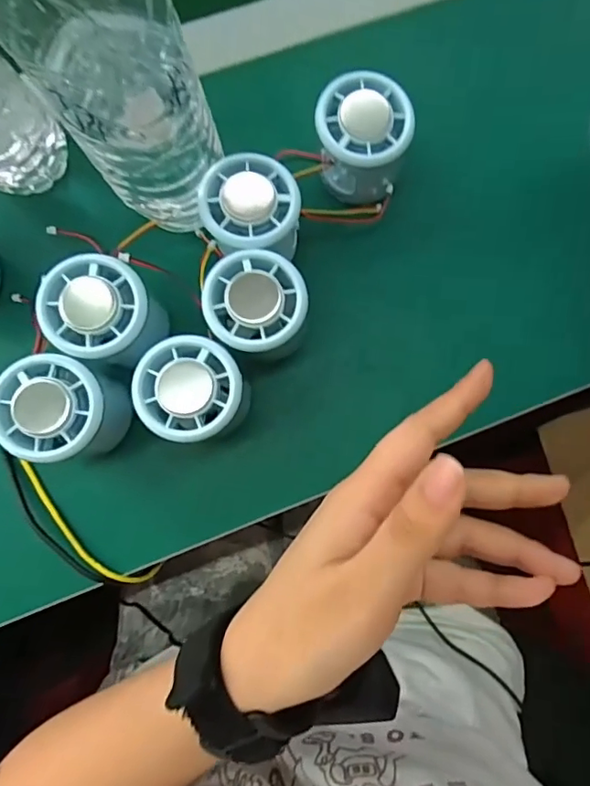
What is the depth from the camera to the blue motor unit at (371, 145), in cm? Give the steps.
Edges: (363, 70), (363, 204)
Actual size across the line of sight ≈ 8.3 cm
Size in the image = 204 − 70 = 134 px
Focal length ≈ 530 px
Distance from the camera = focal length × actual size ÷ size in the image = 530 × 8.3 ÷ 134 = 32.8 cm
